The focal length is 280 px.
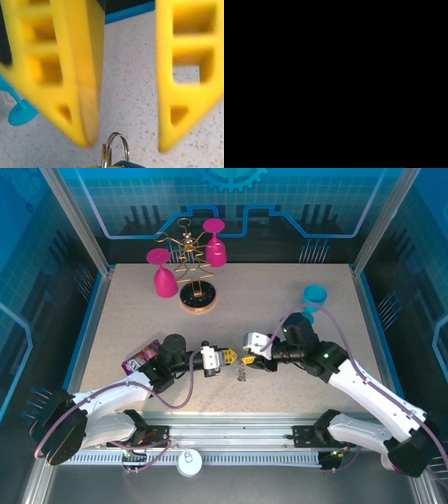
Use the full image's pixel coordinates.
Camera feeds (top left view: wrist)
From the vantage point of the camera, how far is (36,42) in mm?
82

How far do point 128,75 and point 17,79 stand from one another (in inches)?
15.59

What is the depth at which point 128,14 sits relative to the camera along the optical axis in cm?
65.2

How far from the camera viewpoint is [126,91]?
445mm

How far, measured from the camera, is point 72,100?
0.081 m

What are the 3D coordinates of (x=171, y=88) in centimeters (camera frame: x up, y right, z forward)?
(-0.1, 1.6, 7.4)

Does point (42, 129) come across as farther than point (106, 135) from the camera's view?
Yes

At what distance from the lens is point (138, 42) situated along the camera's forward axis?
54.0cm

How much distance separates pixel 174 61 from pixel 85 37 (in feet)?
0.100

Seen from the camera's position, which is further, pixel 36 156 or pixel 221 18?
pixel 36 156

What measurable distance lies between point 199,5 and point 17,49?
0.168ft

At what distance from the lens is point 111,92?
18.02 inches

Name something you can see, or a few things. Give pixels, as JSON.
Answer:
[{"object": "small ring", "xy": [114, 147]}]

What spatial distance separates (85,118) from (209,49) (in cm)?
4.1

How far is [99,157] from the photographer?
0.366 metres

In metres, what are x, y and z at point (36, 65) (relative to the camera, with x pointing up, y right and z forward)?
(0.006, -0.023, 0.083)

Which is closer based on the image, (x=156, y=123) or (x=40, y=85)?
(x=40, y=85)

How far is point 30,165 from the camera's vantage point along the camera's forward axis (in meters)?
0.399
